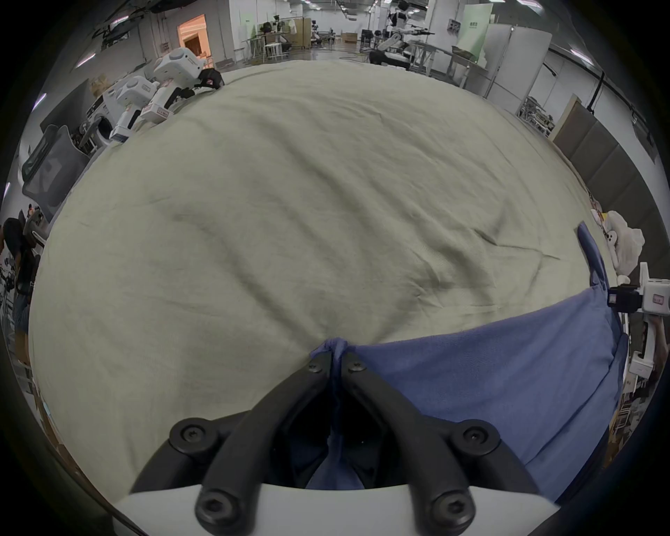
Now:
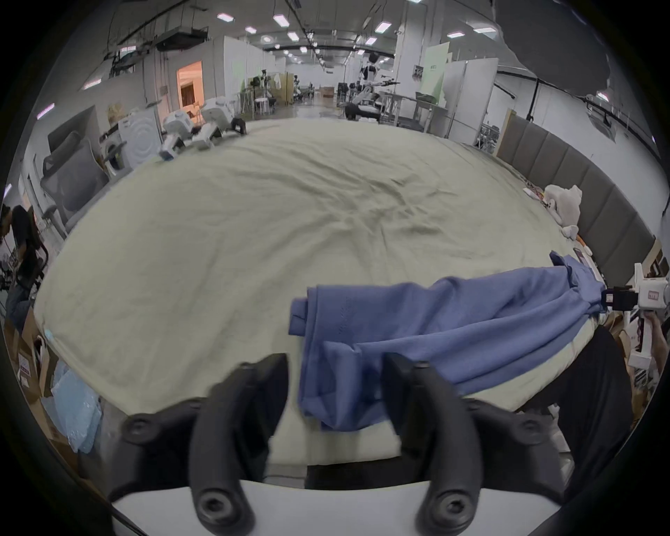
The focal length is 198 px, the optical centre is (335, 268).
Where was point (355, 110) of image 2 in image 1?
[380, 57]
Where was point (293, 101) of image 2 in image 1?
[311, 46]
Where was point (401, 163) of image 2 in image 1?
[476, 158]
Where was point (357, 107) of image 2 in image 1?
[383, 54]
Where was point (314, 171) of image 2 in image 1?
[287, 184]
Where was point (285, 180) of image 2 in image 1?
[211, 228]
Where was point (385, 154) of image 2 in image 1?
[443, 128]
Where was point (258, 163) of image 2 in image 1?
[191, 158]
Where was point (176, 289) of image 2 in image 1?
out of view
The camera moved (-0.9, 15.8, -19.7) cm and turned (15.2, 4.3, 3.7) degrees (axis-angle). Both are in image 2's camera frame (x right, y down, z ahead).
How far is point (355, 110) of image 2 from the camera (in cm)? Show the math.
In image 1: (380, 57)
Lens distortion: too large to triangulate
Depth: about 297.2 cm
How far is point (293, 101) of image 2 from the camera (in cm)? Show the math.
In image 1: (311, 46)
Lens distortion: too large to triangulate
Depth: about 502.1 cm
